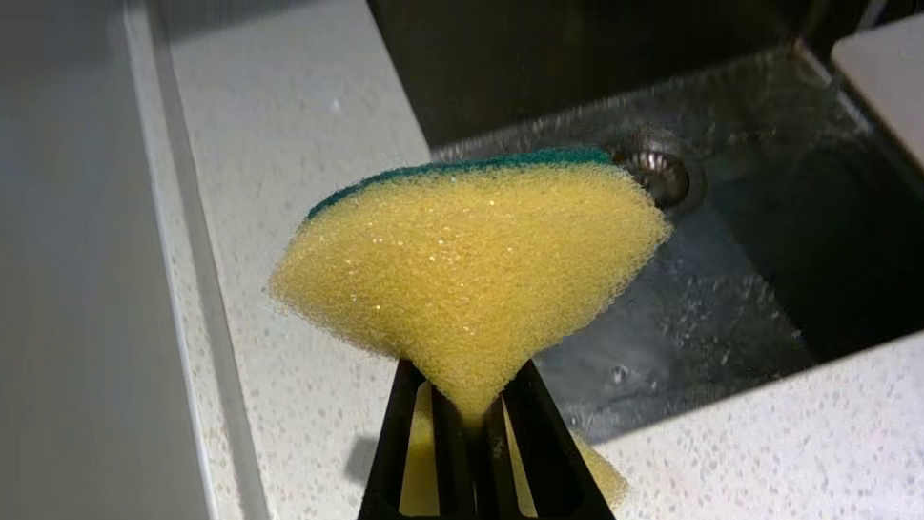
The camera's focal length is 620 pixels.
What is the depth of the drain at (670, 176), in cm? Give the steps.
Real size ≈ 10.3 cm
Endpoints: (629, 133), (697, 204)
Size in the image = sqrt((697 - 629)^2 + (204 - 133)^2) = 98 px
Distance from the camera = focal length * real size / size in the image = 620 * 10.3 / 98 = 65.2 cm
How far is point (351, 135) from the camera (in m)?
0.401
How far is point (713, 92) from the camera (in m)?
0.661
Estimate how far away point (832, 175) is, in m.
0.613
